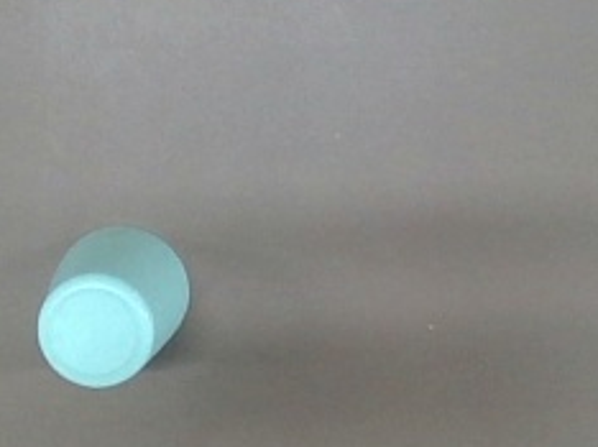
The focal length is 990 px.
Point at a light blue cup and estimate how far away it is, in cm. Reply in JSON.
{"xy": [121, 292], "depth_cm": 47.0}
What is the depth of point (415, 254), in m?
0.544
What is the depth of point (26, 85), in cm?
54.4
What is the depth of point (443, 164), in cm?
53.8
